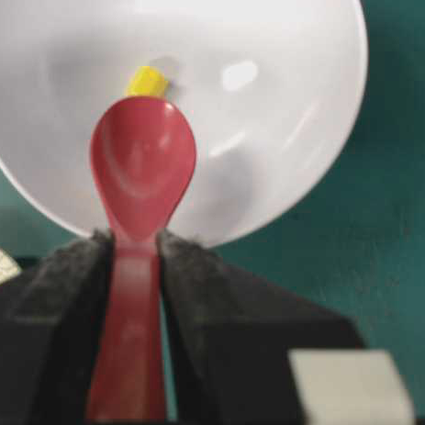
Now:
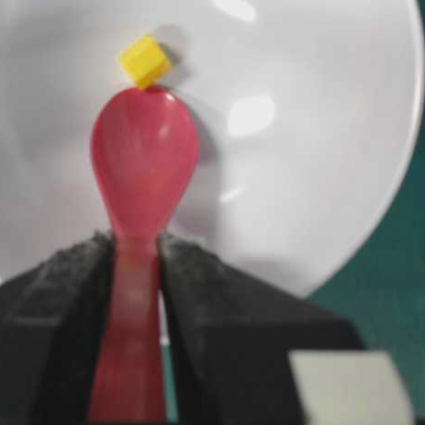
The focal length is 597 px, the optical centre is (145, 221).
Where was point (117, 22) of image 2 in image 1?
[128, 54]
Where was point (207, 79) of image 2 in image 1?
[197, 94]
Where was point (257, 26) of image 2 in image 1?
[232, 53]
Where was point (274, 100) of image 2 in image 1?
[247, 106]
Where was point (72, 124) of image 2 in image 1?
[94, 127]
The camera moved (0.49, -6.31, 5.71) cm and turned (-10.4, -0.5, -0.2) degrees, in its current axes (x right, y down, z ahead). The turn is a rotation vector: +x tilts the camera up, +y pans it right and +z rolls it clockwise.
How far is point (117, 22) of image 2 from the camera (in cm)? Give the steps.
Match in image 1: (128, 54)
Lens distortion: small
With the camera's turn undone = (128, 54) rotated by (10.4, 0.5, 0.2) degrees = (133, -71)
Disparity in y = -71 - 22 = -93 px
Pixels from centre = -71 - 221 = -292 px
Depth = (focal length · move down - pixels from centre · move ahead) / disparity = (597 · (-6.31) - (-292) · 5.71) / (-93) = (-3767.07 - (-1667.32)) / (-93) = -2099.75 / (-93) = 22.6 cm
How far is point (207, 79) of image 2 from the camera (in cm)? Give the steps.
Match in image 1: (197, 94)
Lens distortion: small
With the camera's turn undone = (197, 94) rotated by (10.4, 0.5, 0.2) degrees = (206, -25)
Disparity in y = -25 - 79 = -104 px
Pixels from centre = -25 - 221 = -246 px
Depth = (focal length · move down - pixels from centre · move ahead) / disparity = (597 · (-6.31) - (-246) · 5.71) / (-104) = (-3767.07 - (-1404.66)) / (-104) = -2362.41 / (-104) = 22.7 cm
